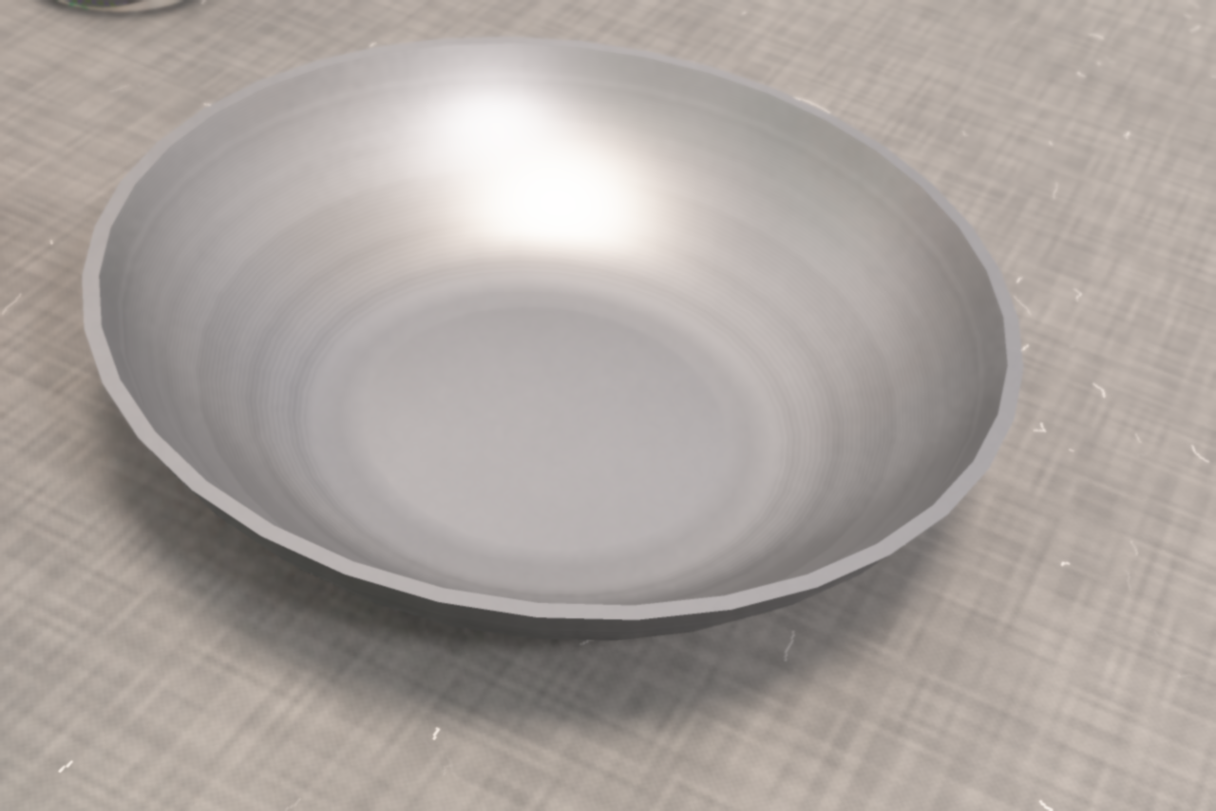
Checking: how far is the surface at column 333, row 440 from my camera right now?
about 0.36 m
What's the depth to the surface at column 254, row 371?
about 0.36 m
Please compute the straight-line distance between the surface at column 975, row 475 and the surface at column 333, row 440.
about 0.13 m
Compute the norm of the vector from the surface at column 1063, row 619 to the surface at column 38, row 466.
about 0.20 m
